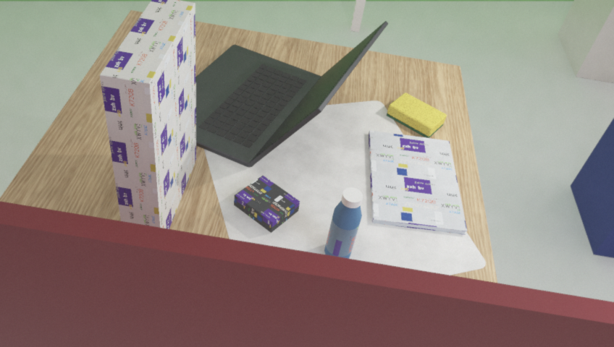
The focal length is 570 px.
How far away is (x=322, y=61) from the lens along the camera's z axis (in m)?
1.33

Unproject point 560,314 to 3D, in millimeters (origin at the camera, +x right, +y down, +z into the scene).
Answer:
(182, 101, 408)

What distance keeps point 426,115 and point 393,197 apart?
0.25 metres

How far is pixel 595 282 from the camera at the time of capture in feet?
6.83

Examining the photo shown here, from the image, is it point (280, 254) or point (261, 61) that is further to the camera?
point (261, 61)

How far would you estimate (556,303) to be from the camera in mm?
415

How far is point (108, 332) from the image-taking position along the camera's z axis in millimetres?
490

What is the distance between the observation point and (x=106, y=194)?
954 mm

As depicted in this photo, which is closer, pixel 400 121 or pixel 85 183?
pixel 85 183

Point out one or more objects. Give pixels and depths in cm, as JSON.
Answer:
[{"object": "laptop", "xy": [263, 100], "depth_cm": 117.5}, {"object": "book", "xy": [414, 183], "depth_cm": 105.5}, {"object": "bottle", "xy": [345, 224], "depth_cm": 85.0}, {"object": "box", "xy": [153, 112], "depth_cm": 70.9}]

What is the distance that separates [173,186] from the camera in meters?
0.89

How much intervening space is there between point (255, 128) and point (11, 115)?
5.396 feet

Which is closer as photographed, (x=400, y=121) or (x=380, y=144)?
(x=380, y=144)

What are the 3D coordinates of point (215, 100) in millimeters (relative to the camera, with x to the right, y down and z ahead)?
(-186, -149, 1156)

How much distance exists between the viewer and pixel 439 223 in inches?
38.96

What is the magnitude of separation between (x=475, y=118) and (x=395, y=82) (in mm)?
1535

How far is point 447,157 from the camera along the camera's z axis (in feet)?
3.68

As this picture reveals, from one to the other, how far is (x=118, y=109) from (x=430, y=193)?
1.909 feet
